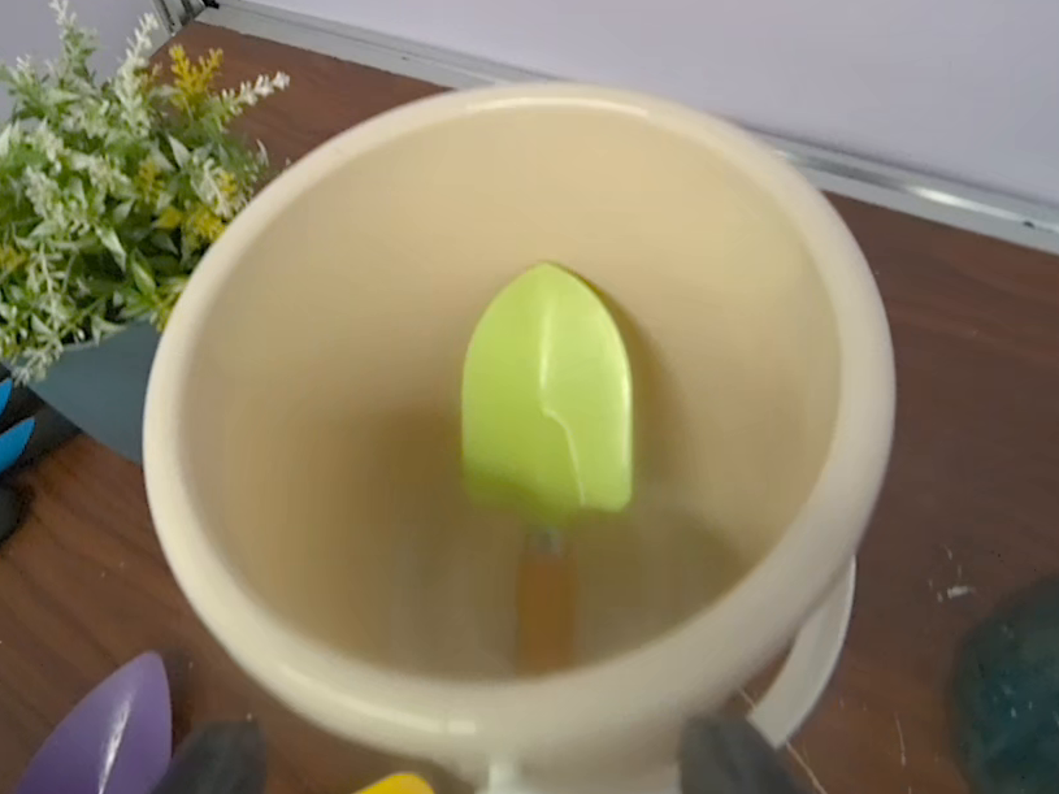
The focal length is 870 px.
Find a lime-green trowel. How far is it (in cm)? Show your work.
Pixel: (542, 369)
Endpoints: (463, 467), (632, 467)
Size in the image = 632 − 463 = 169 px
Actual size ≈ 7.1 cm
Depth = focal length × actual size ÷ size in the image = 870 × 7.1 ÷ 169 = 36.6 cm
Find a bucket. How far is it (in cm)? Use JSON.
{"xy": [742, 385], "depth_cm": 29.2}
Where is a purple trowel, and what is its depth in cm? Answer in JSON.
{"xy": [100, 759], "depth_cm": 38.5}
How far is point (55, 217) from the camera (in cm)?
35.1
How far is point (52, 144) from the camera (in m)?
0.36
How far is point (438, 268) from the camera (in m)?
0.36
